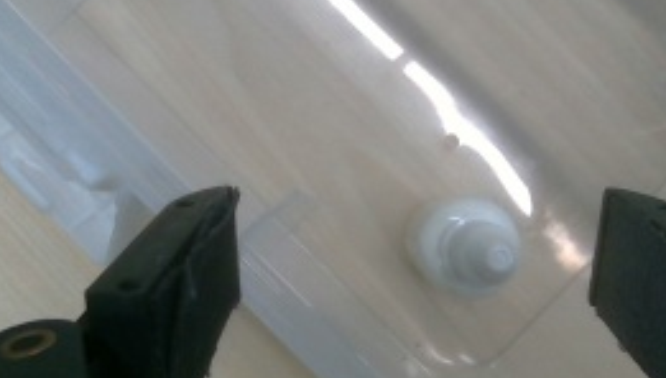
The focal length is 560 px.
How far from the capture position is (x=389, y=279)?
215 mm

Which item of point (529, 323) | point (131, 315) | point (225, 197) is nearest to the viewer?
point (131, 315)

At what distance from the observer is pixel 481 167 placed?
216mm

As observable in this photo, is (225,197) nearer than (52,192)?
Yes

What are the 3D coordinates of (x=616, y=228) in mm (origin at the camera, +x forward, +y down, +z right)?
(95, 7, 50)

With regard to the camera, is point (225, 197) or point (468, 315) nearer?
point (225, 197)

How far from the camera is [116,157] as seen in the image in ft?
0.394

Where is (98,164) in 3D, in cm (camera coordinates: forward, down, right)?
(12.0, -0.5, -4.9)

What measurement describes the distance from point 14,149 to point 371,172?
119 mm

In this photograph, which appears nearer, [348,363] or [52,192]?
[52,192]

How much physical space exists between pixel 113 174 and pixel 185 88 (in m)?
0.107

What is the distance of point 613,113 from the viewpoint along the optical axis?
21.5cm

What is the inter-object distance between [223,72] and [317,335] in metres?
0.109

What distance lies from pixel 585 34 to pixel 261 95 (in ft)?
0.433

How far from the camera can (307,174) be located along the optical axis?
0.218 metres

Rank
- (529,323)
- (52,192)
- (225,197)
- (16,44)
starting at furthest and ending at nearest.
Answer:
1. (529,323)
2. (52,192)
3. (16,44)
4. (225,197)

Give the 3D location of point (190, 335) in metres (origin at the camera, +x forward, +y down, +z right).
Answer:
(0.079, 0.021, -0.020)

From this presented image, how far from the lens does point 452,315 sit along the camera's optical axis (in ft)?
0.703

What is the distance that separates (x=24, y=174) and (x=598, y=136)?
0.202m

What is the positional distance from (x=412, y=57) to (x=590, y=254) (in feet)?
0.345

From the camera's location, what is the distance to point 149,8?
22.2cm

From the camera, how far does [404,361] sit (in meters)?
0.214

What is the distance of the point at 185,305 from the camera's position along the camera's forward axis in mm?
77
